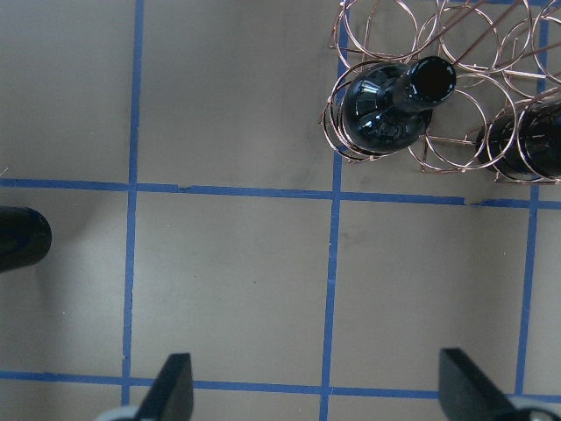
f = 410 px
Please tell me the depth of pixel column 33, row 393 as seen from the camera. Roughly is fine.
The depth is 50 cm.
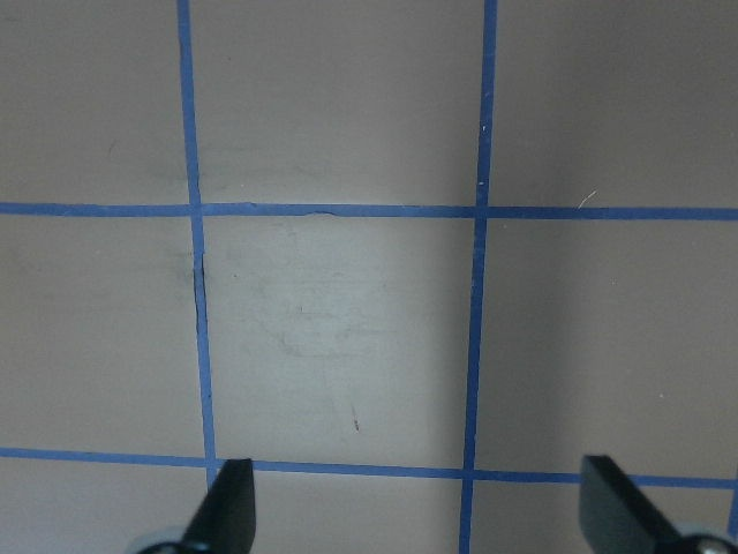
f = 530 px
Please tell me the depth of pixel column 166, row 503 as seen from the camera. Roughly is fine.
The depth is 51 cm.
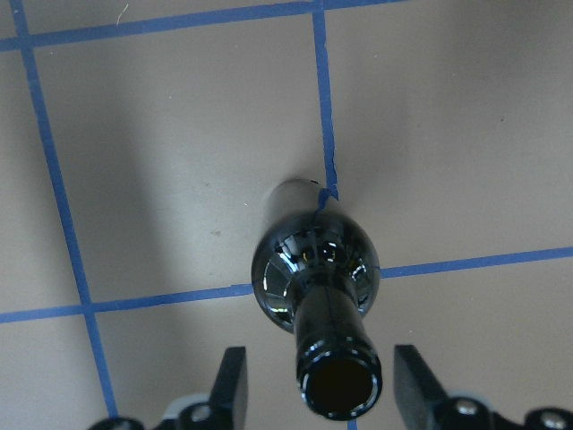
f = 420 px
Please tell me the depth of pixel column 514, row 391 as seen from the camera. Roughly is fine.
The depth is 42 cm.
